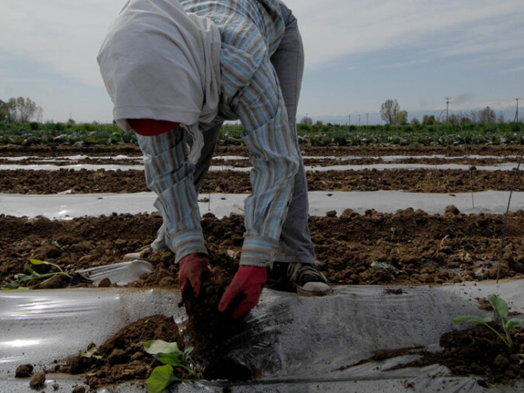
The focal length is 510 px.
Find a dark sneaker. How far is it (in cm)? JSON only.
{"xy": [298, 279], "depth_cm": 176.5}
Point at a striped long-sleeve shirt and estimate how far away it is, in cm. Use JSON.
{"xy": [245, 104], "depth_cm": 140.9}
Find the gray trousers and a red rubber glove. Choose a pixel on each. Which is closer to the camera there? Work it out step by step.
Gray trousers: pixel (300, 191), depth ≈ 178.6 cm
Red rubber glove: pixel (243, 291), depth ≈ 140.0 cm
Compare the depths: 140.0 < 178.6
Closer to the camera: red rubber glove
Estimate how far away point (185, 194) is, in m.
1.549
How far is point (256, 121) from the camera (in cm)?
140.8
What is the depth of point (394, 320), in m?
1.568
